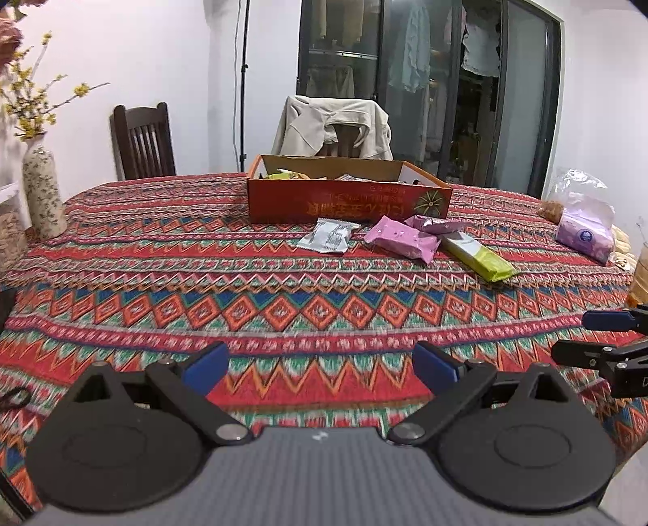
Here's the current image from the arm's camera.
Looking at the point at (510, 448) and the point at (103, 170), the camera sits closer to the point at (510, 448).
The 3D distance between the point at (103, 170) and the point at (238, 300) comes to 775 mm.
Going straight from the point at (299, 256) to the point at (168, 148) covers 1040 mm.
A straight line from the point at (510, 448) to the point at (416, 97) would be 2810 mm long.
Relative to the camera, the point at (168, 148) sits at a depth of 1060 mm.
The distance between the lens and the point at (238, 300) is 281 mm.
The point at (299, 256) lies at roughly 364 mm from the camera.
